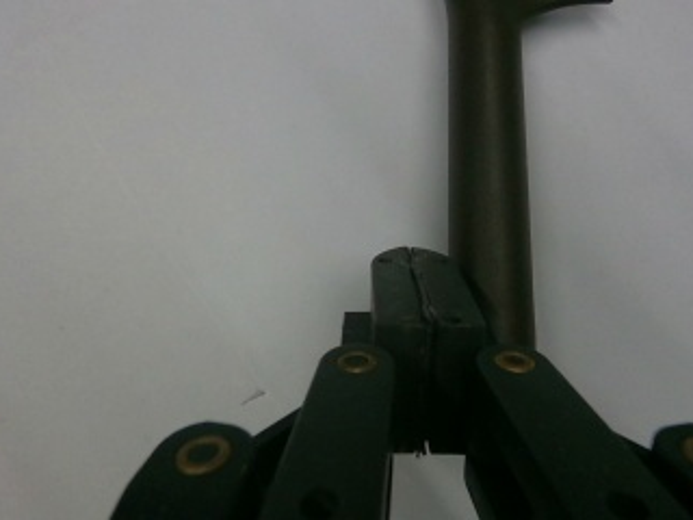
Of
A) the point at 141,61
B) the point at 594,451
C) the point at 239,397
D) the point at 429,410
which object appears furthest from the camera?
the point at 141,61

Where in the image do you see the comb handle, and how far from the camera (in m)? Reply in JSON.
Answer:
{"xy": [488, 139], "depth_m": 0.092}

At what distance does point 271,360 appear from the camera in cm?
11.8

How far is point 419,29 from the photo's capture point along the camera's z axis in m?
0.134

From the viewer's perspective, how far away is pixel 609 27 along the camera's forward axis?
0.128 m

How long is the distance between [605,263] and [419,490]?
7.2 centimetres

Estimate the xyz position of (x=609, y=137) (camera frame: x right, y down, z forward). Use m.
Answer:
(0.070, -0.033, 0.122)

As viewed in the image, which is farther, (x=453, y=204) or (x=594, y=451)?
(x=453, y=204)

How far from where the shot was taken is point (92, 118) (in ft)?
0.451

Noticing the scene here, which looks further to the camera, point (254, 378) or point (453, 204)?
point (254, 378)

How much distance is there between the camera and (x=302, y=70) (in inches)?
5.29

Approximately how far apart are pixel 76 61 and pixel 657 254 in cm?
17.0

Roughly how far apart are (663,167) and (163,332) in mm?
137

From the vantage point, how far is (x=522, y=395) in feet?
0.198

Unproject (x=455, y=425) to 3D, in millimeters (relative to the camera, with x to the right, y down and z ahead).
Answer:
(17, 26, 73)

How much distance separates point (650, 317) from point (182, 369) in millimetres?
116

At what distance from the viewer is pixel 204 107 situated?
0.442 ft

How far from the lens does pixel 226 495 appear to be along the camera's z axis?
4.9 cm
